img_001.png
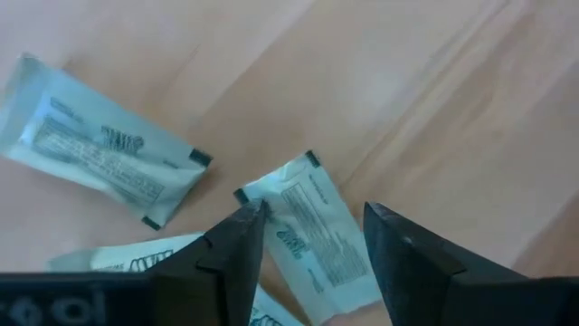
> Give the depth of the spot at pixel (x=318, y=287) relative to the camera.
It's about 115mm away.
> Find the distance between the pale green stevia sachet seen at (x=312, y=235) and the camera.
About 110mm from the camera.
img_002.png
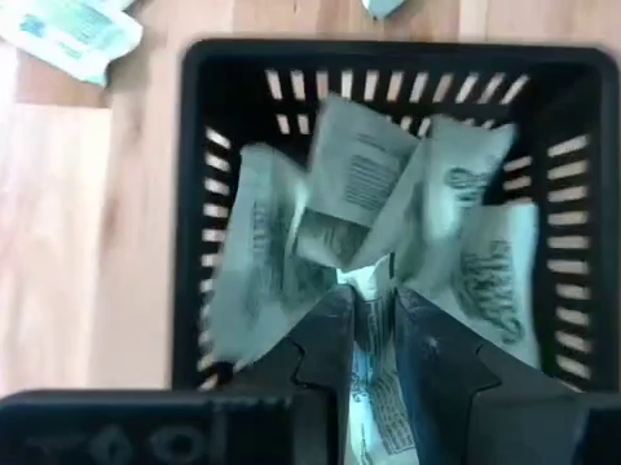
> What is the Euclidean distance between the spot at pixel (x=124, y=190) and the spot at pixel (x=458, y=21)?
Estimated: 145mm.
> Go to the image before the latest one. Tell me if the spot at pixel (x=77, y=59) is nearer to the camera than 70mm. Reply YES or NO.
NO.
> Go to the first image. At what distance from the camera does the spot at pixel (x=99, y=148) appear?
96mm or so.
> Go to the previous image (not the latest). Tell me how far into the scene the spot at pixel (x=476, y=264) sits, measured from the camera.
62mm, roughly.
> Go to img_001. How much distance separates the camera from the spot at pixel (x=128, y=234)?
106mm.
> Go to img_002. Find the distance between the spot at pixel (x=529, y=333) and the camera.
The depth is 125mm.
